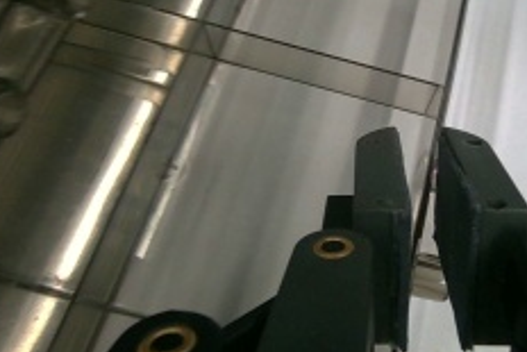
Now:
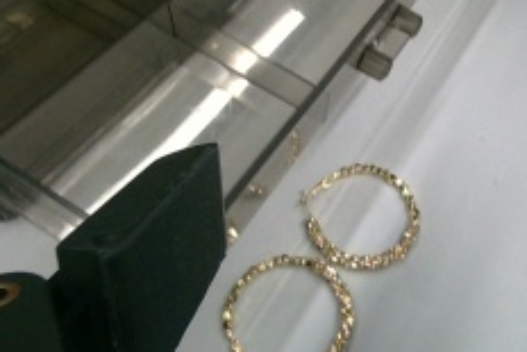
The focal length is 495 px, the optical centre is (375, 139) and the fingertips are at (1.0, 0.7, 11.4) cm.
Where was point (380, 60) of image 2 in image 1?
[436, 283]
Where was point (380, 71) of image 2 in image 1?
[444, 292]
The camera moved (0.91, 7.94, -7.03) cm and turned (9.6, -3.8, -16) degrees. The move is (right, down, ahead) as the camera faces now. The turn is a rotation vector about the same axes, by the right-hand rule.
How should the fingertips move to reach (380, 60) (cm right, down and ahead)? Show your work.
Same point in image 1: (436, 283)
Lens distortion: small
Corrected for the turn = (436, 283) rotated by (-9.6, 3.8, 16) degrees = (417, 396)
Parallax in y = 396 − 60 = 336 px
Pixels from centre = 396 − 139 = 257 px
Depth = (focal length × move down − pixels from centre × move ahead) ÷ parallax = (495 × 7.94 − 257 × (-7.03)) ÷ 336 = (3930.3 − (-1806.71)) ÷ 336 = 5737.01 ÷ 336 = 17.1 cm
Right of the camera = (x − centre x) × depth ÷ focal length = (380 − 375) × 17.1 ÷ 495 = 0.2 cm
Down from the camera = (y − centre y) × depth ÷ focal length = (60 − 139) × 17.1 ÷ 495 = -2.7 cm
From the fingertips = (right, down, depth) − fingertips = (0.2, -2.7, 17.1) − (1.0, 0.7, 11.4) = (-0.8, -3.4, 5.7) cm
Between the fingers? no
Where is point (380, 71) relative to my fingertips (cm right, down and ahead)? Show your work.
Same point in image 1: (444, 292)
Lens distortion: small
Corrected for the turn = (444, 292) rotated by (-9.6, 3.8, 16) degrees = (423, 409)
Parallax in y = 409 − 71 = 338 px
Pixels from centre = 409 − 139 = 270 px
Depth = (focal length × move down − pixels from centre × move ahead) ÷ parallax = (495 × 7.94 − 270 × (-7.03)) ÷ 338 = (3930.3 − (-1898.1)) ÷ 338 = 5828.4 ÷ 338 = 17.2 cm
Right of the camera = (x − centre x) × depth ÷ focal length = (380 − 375) × 17.2 ÷ 495 = 0.2 cm
Down from the camera = (y − centre y) × depth ÷ focal length = (71 − 139) × 17.2 ÷ 495 = -2.4 cm
From the fingertips = (right, down, depth) − fingertips = (0.2, -2.4, 17.2) − (1.0, 0.7, 11.4) = (-0.8, -3.1, 5.8) cm
Between the fingers? no
